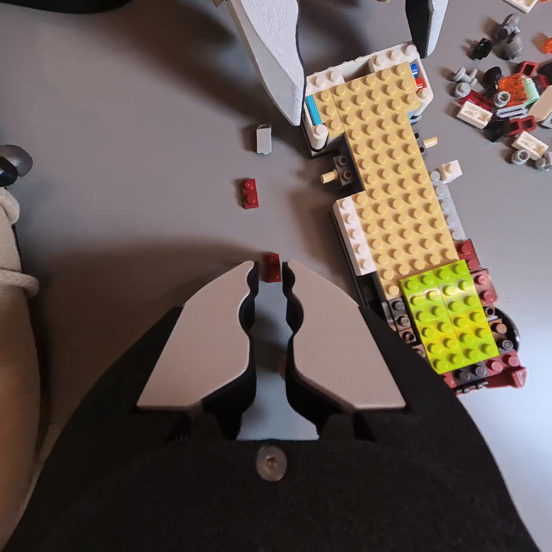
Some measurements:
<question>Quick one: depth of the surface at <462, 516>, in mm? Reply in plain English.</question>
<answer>Relative to the camera, the surface at <462, 516> sits at a depth of 43 mm.</answer>
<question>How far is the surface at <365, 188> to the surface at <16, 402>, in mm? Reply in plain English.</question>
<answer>The distance separating the surface at <365, 188> and the surface at <16, 402> is roughly 196 mm.</answer>
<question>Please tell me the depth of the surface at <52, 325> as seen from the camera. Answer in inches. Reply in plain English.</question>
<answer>In this image, the depth of the surface at <52, 325> is roughly 5.9 in.</answer>
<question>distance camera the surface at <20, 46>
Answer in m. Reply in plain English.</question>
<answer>In camera coordinates, the surface at <20, 46> has a depth of 0.158 m.</answer>
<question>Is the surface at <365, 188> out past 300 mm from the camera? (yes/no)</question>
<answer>no</answer>
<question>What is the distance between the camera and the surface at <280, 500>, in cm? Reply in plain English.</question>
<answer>Along the camera's viewing axis, the surface at <280, 500> is 4.4 cm out.</answer>
